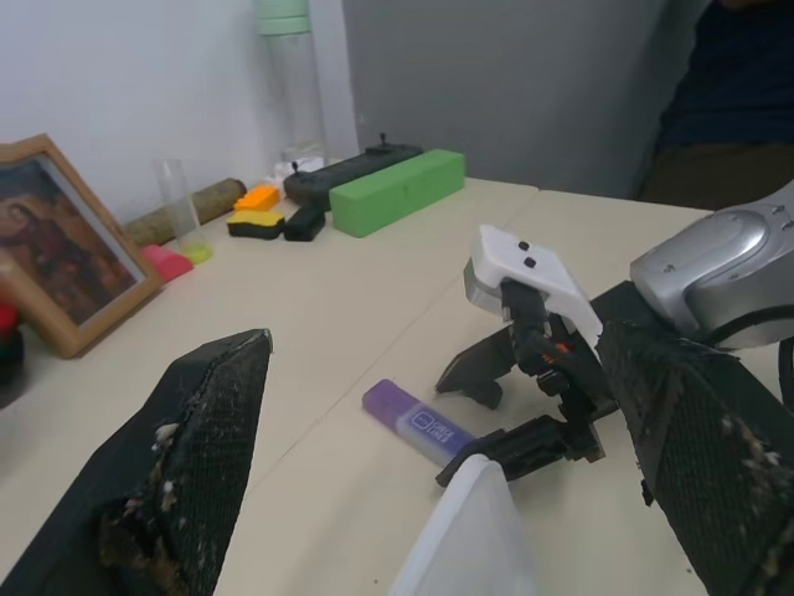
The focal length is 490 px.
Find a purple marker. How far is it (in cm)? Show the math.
Position in the image: (417, 422)
Endpoints: (404, 439), (426, 406)
Span in the image = sqrt((426 - 404)^2 + (439 - 406)^2) = 40 px
True span ≈ 2.5 cm
Distance = focal length * true span / span in the image = 490 * 2.5 / 40 = 30.6 cm
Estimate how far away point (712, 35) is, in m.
0.853
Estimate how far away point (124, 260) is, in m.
0.491
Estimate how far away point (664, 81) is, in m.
0.869
